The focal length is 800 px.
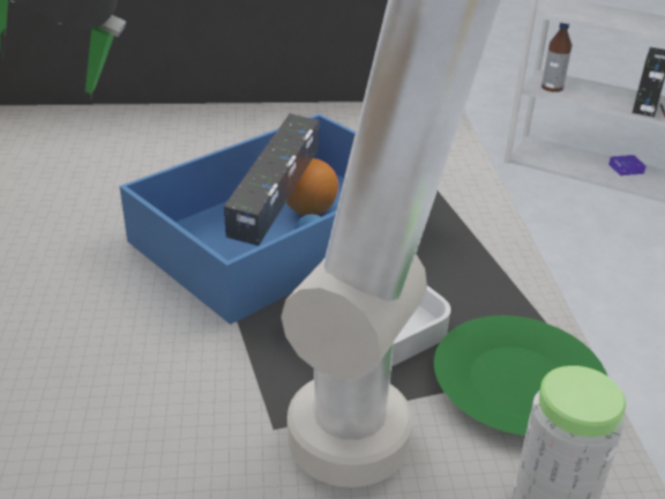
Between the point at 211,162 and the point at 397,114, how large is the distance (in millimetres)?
527

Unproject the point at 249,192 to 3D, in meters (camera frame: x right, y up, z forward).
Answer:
(-0.087, 0.060, 0.838)

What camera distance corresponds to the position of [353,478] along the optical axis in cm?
64.1

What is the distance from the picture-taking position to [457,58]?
447 mm

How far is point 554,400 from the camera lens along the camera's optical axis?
563mm

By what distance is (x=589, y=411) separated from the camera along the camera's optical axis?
0.554 metres

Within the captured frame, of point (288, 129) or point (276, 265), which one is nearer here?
point (276, 265)

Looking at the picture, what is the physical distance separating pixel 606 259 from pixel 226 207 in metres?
1.537

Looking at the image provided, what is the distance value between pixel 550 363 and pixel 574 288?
1287mm

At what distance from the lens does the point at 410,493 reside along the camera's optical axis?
648 mm

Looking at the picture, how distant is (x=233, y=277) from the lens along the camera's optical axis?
0.788 m

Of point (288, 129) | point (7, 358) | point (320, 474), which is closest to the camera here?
point (320, 474)

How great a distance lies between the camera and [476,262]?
0.918 m

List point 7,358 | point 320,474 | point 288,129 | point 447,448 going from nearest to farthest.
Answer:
point 320,474 → point 447,448 → point 7,358 → point 288,129

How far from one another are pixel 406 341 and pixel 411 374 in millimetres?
32

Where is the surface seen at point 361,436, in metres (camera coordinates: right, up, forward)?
(0.024, -0.151, 0.646)

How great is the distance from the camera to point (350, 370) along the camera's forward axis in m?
0.582

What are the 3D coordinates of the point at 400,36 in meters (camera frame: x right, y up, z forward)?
(0.038, 0.120, 0.447)

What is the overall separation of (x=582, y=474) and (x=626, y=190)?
6.527 feet

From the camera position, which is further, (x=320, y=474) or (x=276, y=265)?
(x=276, y=265)

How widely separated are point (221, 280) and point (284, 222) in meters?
0.197

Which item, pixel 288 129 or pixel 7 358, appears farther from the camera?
pixel 288 129

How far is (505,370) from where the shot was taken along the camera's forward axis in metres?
0.765
